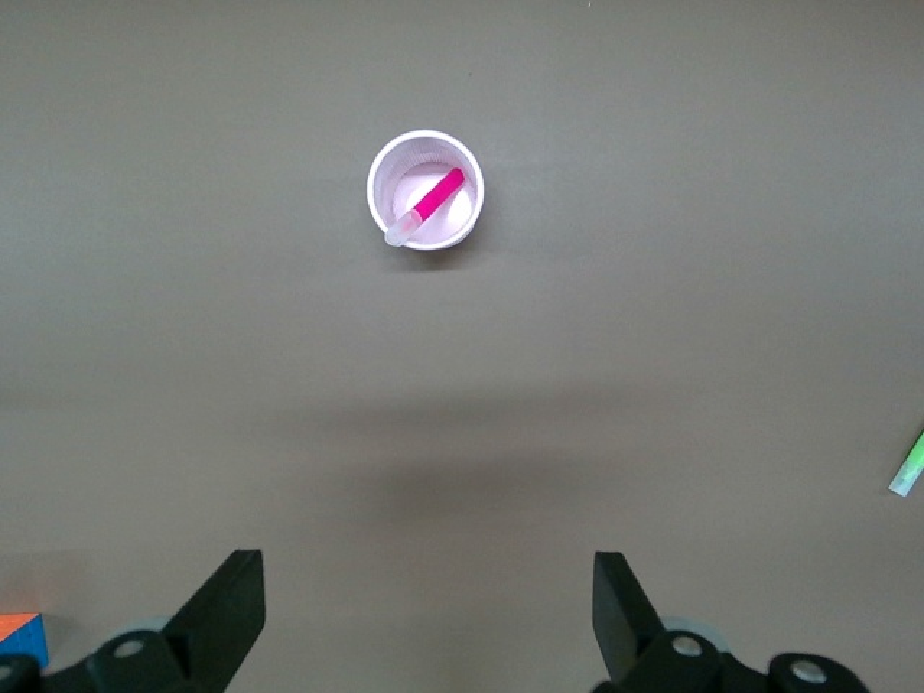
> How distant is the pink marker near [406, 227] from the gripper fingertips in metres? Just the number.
0.306
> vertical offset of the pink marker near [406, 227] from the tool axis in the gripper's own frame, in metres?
0.134 up
